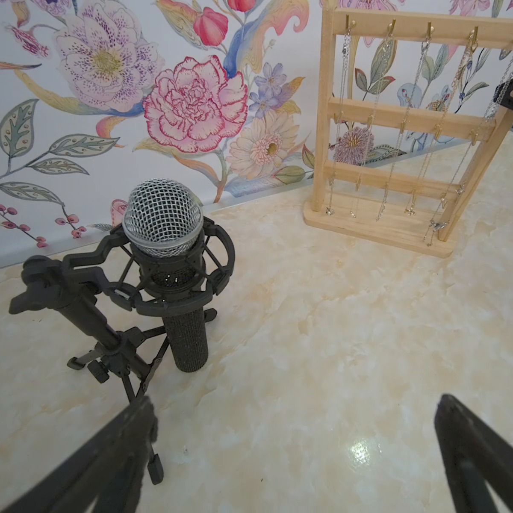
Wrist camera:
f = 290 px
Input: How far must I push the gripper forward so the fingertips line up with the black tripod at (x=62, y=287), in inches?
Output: It's 4.0 in.
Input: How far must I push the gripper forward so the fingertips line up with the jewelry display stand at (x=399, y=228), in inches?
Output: It's 14.4 in.
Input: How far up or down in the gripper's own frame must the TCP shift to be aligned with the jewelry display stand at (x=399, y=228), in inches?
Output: Move the gripper 3.7 in down.
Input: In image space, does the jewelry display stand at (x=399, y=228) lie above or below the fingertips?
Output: The jewelry display stand at (x=399, y=228) appears above the fingertips in the image.
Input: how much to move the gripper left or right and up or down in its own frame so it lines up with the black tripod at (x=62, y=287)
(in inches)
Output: Shift 6.2 in to the left and 0.8 in down.
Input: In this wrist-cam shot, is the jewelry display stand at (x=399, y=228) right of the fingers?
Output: Yes.
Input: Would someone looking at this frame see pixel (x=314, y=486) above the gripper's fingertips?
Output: No.
